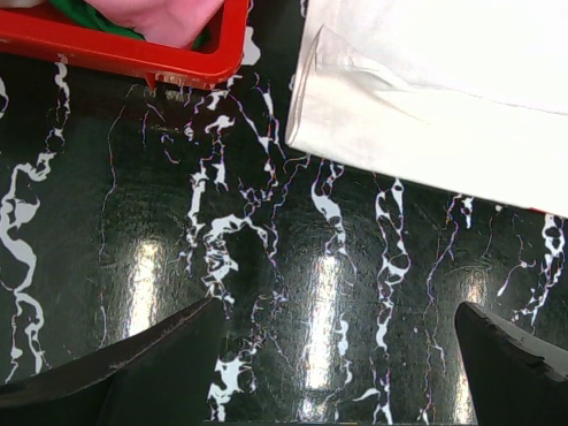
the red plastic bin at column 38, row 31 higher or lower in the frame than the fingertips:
Higher
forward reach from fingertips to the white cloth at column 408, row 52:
29.1 cm
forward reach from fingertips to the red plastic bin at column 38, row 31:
16.3 cm
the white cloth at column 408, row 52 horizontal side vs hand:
Right
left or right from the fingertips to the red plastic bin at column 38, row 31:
Left
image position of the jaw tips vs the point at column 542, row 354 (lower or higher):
Higher
